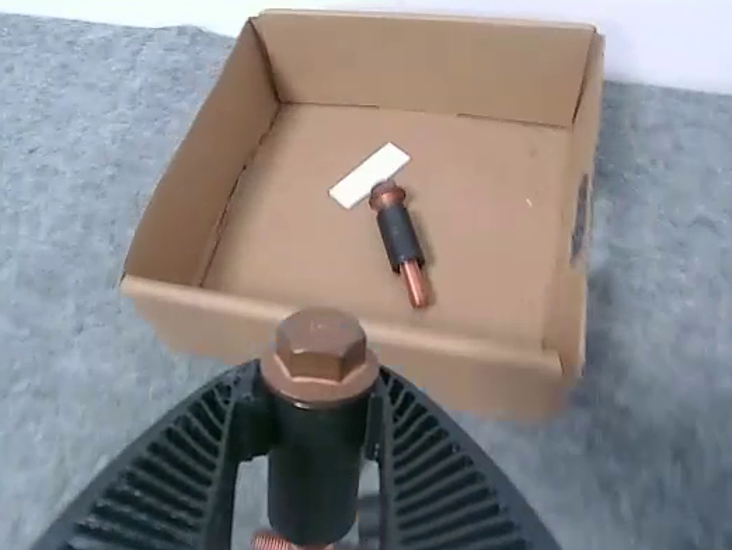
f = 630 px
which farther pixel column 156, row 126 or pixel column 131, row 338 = Pixel column 156, row 126
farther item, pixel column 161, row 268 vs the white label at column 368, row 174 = The white label at column 368, row 174
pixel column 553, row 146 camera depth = 36.5 centimetres
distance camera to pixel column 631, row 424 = 28.3 centimetres
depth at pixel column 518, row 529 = 8.7 centimetres
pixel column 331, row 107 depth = 39.9 centimetres
